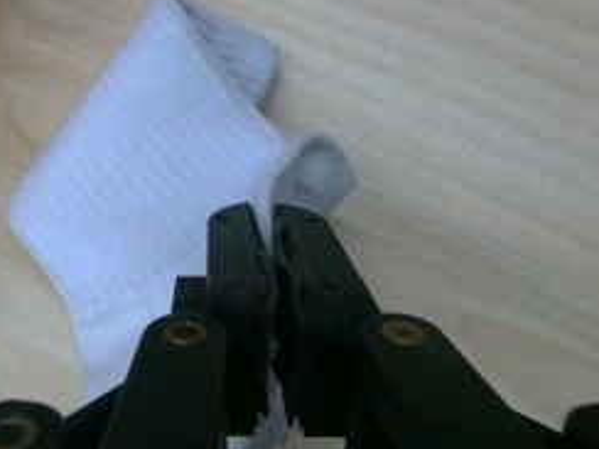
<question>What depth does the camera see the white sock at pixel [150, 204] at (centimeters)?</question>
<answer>About 14.0 centimeters from the camera.</answer>
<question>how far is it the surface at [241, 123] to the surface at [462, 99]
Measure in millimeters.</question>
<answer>68 millimeters</answer>
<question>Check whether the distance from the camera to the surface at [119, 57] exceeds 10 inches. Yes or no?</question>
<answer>no</answer>
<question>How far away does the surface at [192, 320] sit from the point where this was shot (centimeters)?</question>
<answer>Its depth is about 7.4 centimeters.</answer>
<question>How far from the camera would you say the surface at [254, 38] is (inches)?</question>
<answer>Roughly 6.2 inches.</answer>
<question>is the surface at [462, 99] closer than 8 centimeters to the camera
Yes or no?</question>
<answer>no</answer>
